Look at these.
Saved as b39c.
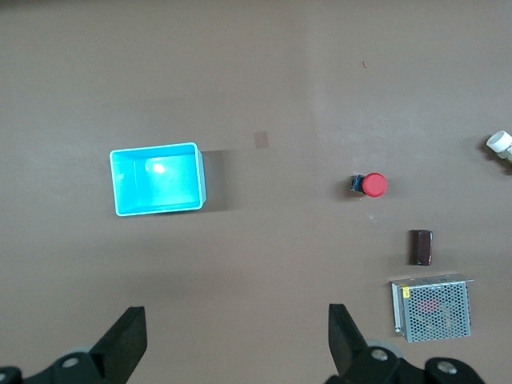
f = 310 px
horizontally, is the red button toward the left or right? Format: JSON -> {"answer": "right"}
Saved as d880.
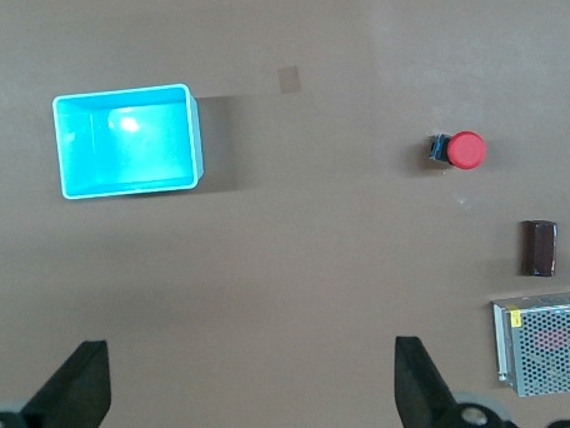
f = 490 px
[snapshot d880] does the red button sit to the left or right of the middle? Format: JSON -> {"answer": "right"}
